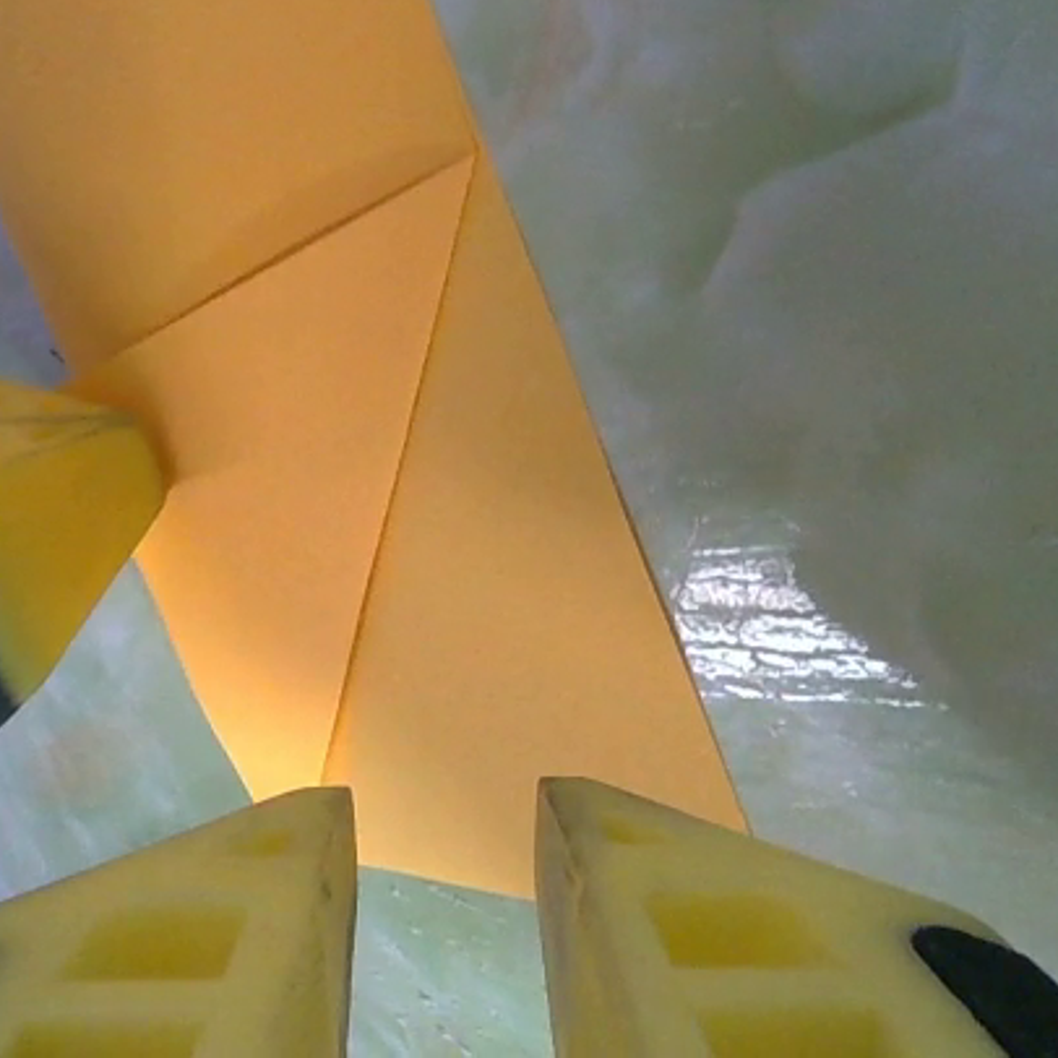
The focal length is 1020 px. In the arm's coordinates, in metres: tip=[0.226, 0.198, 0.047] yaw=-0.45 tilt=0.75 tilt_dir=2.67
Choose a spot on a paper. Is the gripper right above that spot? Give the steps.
Paper: at (178, 29)
Spot straight below the gripper: (652, 654)
Error right in the image ≈ -0.075 m
Error up in the image ≈ 0.066 m
Image right, in the arm's axes = (cos(yaw), sin(yaw)) = (cos(-0.45), sin(-0.45)) = (0.900, -0.435)
Image up, in the arm's axes = (-sin(yaw), cos(yaw)) = (0.435, 0.900)
Move = error right · image right + error up · image up = -0.075 · (0.900, -0.435) + 0.066 · (0.435, 0.900) = (-0.039, 0.092) m
New position = tip + move = (0.226, 0.198) + (-0.039, 0.092) = (0.187, 0.290) m
Length of the move = √((-0.039)² + 0.092²) = 0.100 m
Lined up (within 0.02 m)? 0.100 ≥ 0.02, so no
